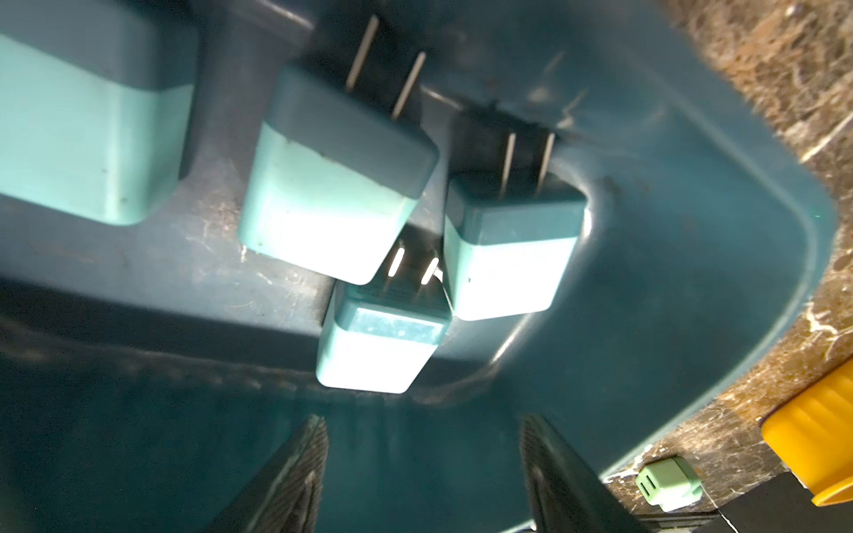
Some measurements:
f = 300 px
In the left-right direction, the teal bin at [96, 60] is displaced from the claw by 2.3 in to the left.
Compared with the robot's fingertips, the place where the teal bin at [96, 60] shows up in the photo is higher.
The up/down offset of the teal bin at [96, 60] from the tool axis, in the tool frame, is 3.7 in up.
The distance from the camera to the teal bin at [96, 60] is 2.1 in.
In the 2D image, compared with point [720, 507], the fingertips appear higher.
